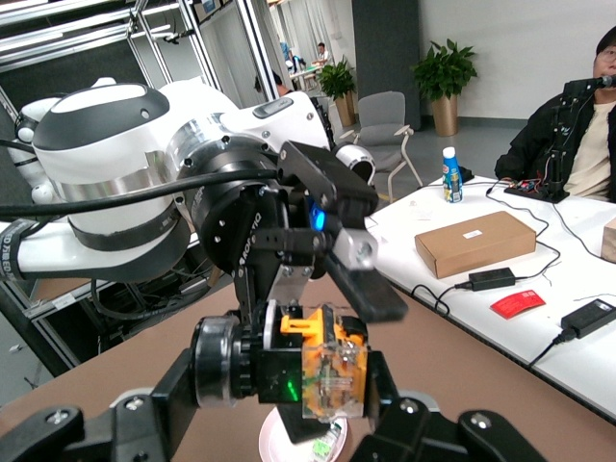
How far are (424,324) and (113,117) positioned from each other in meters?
0.847

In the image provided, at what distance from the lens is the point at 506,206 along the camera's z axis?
4.258 feet

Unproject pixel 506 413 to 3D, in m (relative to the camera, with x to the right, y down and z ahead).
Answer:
(0.363, 0.335, 0.682)

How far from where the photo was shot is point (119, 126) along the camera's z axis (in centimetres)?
26.6

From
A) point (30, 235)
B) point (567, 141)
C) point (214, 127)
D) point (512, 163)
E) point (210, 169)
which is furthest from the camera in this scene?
point (512, 163)

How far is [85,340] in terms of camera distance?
2014mm

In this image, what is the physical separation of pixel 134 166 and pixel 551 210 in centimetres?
130.8

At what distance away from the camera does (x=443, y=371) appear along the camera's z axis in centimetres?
79.7

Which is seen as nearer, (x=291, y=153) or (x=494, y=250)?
(x=291, y=153)

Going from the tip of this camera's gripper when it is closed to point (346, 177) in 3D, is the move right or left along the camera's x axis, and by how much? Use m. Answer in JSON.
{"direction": "right", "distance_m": 0.030}

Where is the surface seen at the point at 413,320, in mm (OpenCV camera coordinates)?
(264, 224, 951)

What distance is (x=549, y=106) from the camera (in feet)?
4.916

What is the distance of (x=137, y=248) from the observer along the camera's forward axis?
30.3 centimetres

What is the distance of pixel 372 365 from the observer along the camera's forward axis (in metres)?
0.138

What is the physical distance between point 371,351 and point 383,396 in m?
0.029

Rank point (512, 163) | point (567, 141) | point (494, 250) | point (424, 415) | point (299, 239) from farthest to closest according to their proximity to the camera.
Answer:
point (512, 163)
point (567, 141)
point (494, 250)
point (299, 239)
point (424, 415)

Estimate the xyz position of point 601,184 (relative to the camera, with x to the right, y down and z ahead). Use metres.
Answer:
(1.051, -0.174, 1.333)

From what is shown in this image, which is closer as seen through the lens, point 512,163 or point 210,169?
point 210,169

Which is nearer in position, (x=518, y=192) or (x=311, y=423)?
(x=311, y=423)

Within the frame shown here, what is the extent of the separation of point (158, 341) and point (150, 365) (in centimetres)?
10.4

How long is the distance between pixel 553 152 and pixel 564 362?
797 millimetres

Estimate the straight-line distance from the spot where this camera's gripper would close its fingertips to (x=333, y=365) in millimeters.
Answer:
36

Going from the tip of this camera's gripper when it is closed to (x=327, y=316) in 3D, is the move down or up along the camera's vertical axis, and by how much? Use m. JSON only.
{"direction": "up", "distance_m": 0.026}

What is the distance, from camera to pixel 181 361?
14.2 cm

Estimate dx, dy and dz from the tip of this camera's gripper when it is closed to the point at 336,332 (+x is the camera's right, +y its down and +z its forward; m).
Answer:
(0.021, -0.021, -0.021)

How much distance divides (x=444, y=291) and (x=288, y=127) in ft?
2.762

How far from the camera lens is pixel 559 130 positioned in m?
1.236
